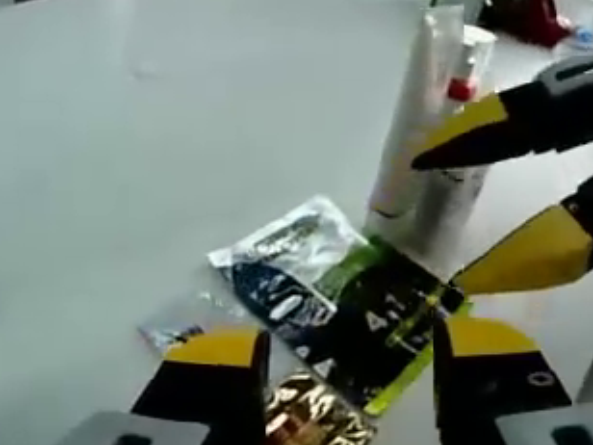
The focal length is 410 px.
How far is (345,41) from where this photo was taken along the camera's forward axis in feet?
2.222

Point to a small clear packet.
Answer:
(178, 336)

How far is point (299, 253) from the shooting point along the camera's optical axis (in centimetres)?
30.8

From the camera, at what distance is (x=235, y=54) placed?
575 mm

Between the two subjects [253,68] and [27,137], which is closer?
[27,137]

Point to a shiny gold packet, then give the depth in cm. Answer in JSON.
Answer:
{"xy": [312, 432], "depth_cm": 21.2}

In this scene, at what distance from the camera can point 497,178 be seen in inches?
15.96

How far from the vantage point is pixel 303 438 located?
0.209 metres

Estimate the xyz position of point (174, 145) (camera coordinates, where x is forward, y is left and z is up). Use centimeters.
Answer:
(39.3, 12.4, 7.3)

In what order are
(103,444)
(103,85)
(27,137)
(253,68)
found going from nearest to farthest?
1. (103,444)
2. (27,137)
3. (103,85)
4. (253,68)

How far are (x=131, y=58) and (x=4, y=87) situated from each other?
0.203 meters

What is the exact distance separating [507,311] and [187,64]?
503 millimetres

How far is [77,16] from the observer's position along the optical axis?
66.3 centimetres

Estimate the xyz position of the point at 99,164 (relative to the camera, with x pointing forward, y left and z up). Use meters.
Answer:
(0.358, 0.191, 0.046)

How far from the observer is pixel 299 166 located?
1.279 ft

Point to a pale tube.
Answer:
(411, 141)

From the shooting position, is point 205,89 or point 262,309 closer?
point 262,309

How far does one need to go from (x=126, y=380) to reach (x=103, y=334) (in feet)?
0.121

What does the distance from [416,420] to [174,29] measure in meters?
0.683

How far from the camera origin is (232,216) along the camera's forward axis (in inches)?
13.05
